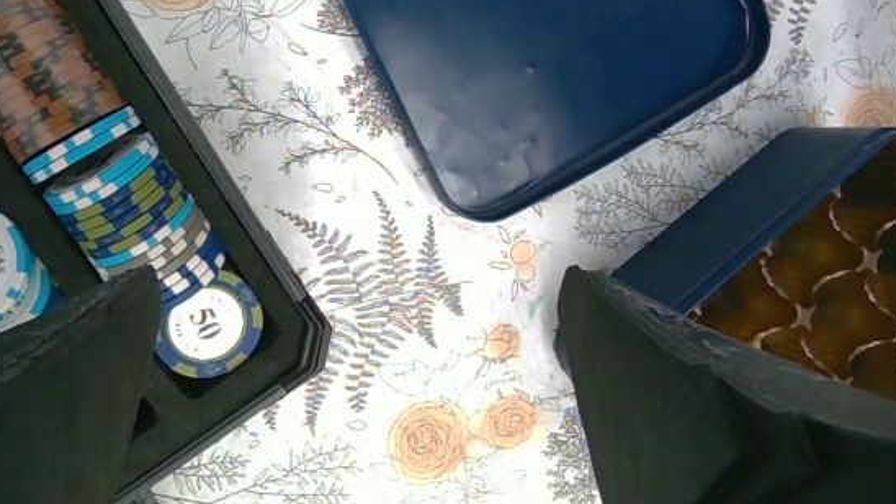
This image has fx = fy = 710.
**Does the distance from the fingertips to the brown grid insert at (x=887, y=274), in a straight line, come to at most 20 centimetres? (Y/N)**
N.

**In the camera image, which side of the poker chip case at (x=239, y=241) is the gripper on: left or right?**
Right.

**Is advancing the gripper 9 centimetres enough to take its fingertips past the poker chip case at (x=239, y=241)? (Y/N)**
Y.

